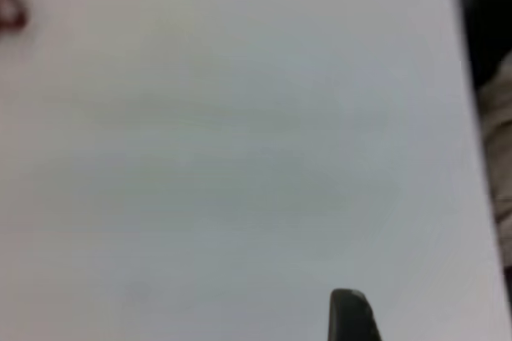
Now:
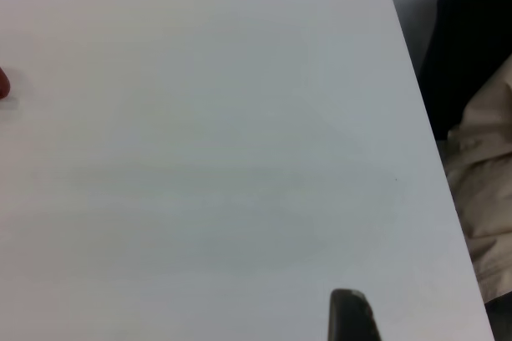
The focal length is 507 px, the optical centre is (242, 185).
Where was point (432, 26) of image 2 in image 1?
out of view
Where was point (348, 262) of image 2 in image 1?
[367, 224]
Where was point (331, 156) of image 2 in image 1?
[359, 110]
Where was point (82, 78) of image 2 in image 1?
[100, 8]
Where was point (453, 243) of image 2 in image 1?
[480, 211]
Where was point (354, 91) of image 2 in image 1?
[390, 40]
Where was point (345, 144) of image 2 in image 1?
[375, 98]
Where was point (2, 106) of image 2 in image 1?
[15, 34]
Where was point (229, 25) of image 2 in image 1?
out of view
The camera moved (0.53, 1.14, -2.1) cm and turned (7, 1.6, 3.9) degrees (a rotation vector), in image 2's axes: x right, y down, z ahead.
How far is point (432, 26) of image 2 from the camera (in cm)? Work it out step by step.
Same point in image 1: out of view, so can't triangulate
Depth ≈ 97.8 cm
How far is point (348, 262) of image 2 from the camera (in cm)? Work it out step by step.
Same point in image 1: (367, 224)
Lens distortion: small
Corrected for the turn = (367, 224) rotated by (-7, -1.6, -3.9) degrees = (358, 278)
Parallax in y = 278 − 262 = 16 px
Pixels from centre = 278 − 185 = 93 px
Depth = (focal length × move down − pixels from centre × move ahead) ÷ parallax = (507 × 1.14 − 93 × (-2.1)) ÷ 16 = (577.98 − (-195.3)) ÷ 16 = 773.28 ÷ 16 = 48.3 cm
